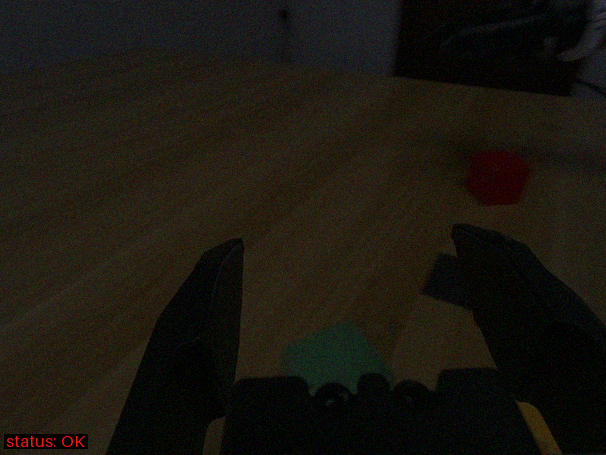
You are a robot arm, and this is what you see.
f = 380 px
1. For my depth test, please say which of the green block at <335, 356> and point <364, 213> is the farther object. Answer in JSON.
{"estimate": "point <364, 213>"}
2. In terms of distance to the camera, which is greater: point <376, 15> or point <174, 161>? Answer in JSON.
{"estimate": "point <376, 15>"}
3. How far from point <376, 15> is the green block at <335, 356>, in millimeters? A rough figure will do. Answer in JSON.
{"estimate_mm": 1969}
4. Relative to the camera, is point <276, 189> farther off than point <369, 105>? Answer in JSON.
{"estimate": false}
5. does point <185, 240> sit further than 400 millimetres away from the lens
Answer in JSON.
{"estimate": false}
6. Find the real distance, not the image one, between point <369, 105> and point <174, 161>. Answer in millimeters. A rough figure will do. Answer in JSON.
{"estimate_mm": 334}
